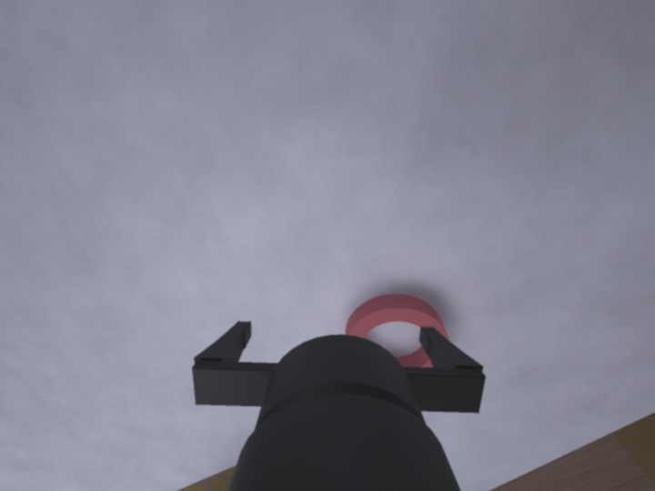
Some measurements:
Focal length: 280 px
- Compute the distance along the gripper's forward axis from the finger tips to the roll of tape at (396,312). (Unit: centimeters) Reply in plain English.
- 9.8 cm from the fingertips.
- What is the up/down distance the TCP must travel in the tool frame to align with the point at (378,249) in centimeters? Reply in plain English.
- A correction of 2.5 cm up.
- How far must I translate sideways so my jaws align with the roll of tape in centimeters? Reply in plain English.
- 6.3 cm right.
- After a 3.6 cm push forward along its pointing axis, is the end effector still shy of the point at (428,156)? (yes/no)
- yes
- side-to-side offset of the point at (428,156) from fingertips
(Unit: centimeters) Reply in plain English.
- Maybe 8.0 cm right.
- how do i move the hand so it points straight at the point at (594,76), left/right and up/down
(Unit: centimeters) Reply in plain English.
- 19.0 cm right and 16.6 cm up in the gripper's frame.
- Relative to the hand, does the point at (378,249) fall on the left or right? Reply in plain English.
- Should be right.
